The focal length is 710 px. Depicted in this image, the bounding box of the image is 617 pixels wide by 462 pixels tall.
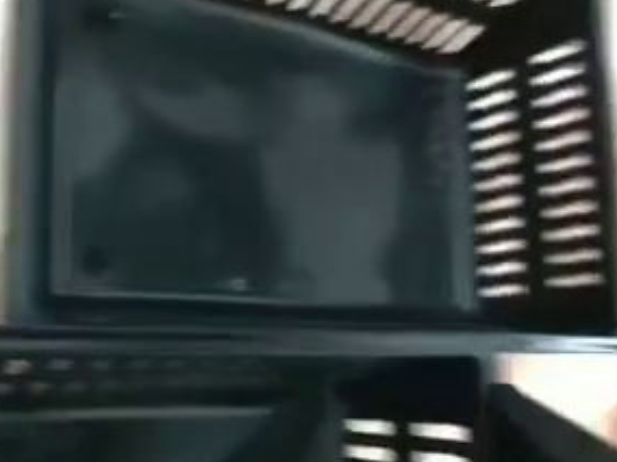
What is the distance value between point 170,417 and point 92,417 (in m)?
0.019

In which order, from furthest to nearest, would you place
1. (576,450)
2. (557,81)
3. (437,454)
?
(557,81) > (437,454) > (576,450)

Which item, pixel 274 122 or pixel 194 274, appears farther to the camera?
pixel 274 122

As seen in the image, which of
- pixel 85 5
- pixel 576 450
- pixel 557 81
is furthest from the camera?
pixel 557 81

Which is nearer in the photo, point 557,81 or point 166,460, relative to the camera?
point 166,460

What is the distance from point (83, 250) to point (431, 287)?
0.109m

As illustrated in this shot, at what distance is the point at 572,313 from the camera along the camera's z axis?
20.2 cm

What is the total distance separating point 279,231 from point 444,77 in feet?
0.294

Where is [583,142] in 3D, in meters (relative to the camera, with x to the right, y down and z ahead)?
(0.081, -0.026, 0.207)

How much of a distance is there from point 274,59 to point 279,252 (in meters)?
0.060

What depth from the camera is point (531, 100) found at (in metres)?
0.223

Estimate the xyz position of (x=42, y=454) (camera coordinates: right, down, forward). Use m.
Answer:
(-0.062, 0.052, 0.163)

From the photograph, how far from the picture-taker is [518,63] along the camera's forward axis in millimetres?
229

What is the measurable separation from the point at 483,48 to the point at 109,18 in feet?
0.391

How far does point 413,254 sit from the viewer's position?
0.739 ft

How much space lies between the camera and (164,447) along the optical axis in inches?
6.90

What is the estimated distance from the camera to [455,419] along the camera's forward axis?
0.165 meters

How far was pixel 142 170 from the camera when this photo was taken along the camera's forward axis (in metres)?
0.184

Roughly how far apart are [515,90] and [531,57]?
11mm

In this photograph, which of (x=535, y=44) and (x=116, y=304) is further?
(x=535, y=44)

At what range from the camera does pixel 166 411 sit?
17.6 cm

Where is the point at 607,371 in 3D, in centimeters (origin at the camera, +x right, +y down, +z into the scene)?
(11.3, 5.3, 25.6)

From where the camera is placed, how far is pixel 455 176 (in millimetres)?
239
